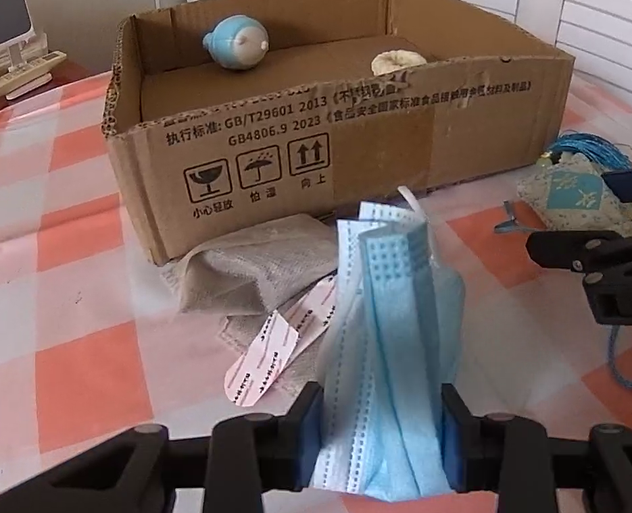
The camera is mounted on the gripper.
Distance, the cardboard box seen at (332, 140) to the checked desk seen at (15, 295), in cm? Roughly is fine.
~19cm

Is it the cardboard box seen at (332, 140) or the spot at (595, 461) that's farther from the camera?
The cardboard box seen at (332, 140)

What's the camera depth reading for the checked desk seen at (15, 295), in cm? Roughly is fine.
~24cm

depth of the grey cloth seen at (251, 275)
I need it in cm. Roughly is fine.
~21cm

The spot at (12, 14) is how far from the camera, in cm? Roughly is fine.
~57cm

